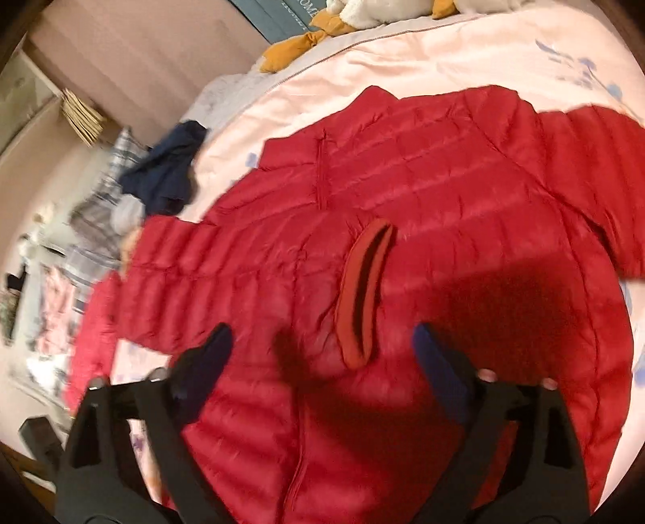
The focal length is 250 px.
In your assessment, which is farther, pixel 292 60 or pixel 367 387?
pixel 292 60

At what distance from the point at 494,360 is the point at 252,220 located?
0.241 metres

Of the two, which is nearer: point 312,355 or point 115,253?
point 312,355

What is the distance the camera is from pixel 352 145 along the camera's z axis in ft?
0.736

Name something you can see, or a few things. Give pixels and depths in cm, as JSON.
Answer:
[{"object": "red quilted puffer jacket", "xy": [423, 193], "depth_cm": 15.2}]

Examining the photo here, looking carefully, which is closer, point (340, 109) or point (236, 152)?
point (340, 109)

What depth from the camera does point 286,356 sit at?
14.9 cm

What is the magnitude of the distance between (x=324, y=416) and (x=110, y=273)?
29.63 inches

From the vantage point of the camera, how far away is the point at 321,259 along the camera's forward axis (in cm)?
15.7

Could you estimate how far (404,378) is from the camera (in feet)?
0.356

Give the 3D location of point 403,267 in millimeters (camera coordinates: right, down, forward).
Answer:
(46, 7, 138)

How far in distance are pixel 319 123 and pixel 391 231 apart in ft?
0.672

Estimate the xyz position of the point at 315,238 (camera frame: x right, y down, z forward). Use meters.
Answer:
(-0.005, -0.012, 0.167)

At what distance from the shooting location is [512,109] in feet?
0.402

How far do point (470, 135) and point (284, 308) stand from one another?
7.30 inches

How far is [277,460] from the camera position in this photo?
114 mm

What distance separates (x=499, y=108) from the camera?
13.1 cm

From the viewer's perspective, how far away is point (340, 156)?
0.228m
